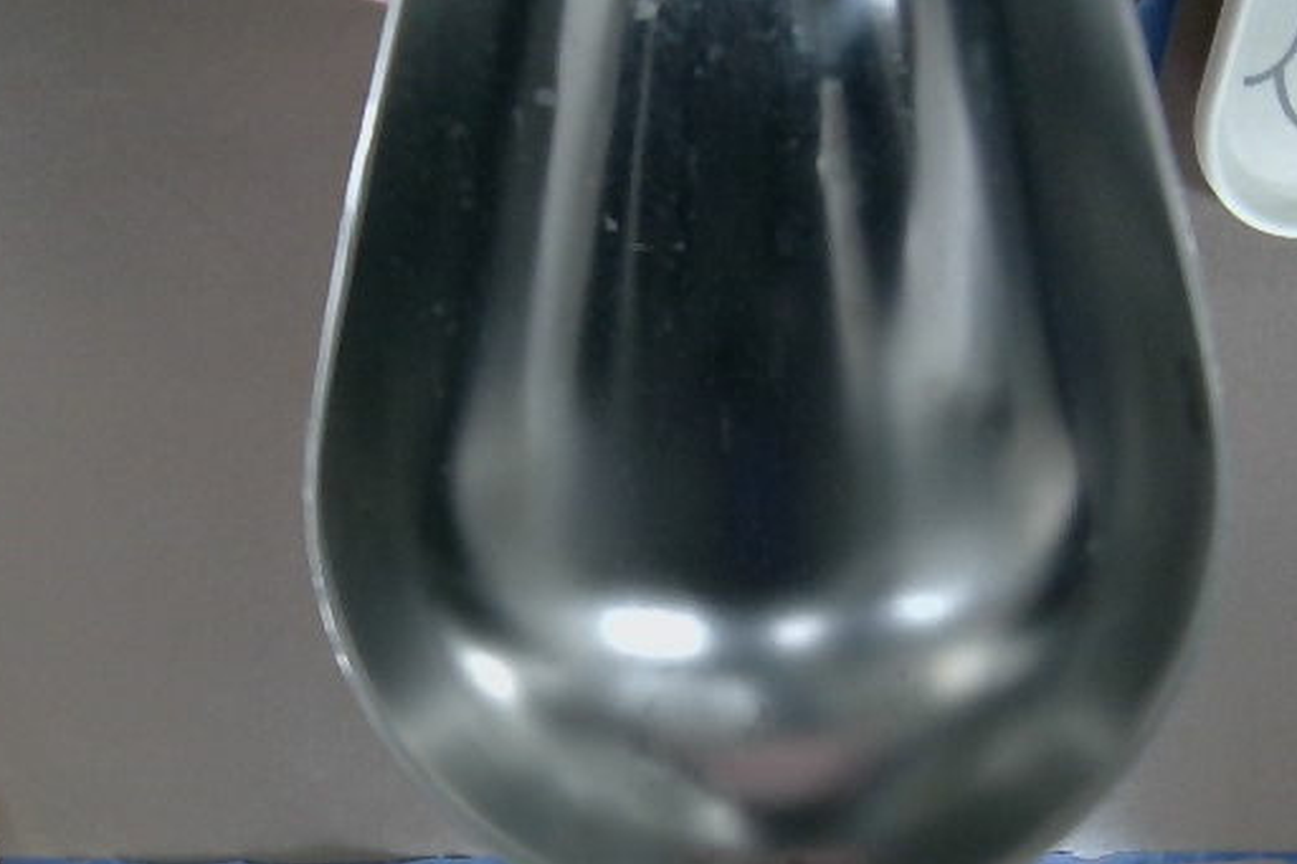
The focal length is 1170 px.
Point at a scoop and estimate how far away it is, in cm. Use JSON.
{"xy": [758, 492], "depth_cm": 9.5}
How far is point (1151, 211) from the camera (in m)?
0.102
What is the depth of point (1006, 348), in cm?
9.6
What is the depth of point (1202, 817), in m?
0.425
